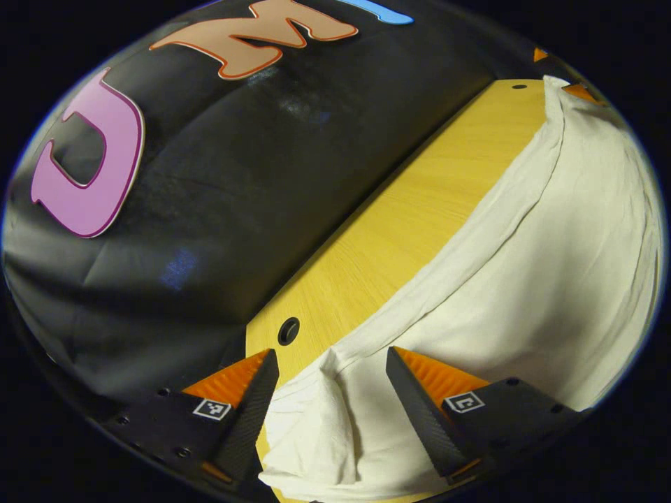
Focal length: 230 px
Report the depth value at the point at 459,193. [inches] The camera is 10.0 in from the point at 459,193.
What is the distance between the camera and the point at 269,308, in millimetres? The point at 269,308 sits about 414 mm away.
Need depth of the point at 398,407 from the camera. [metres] 0.129 m.
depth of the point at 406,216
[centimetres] About 30.6 cm from the camera.
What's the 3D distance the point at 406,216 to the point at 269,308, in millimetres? The distance is about 316 mm.
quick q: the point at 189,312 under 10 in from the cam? no
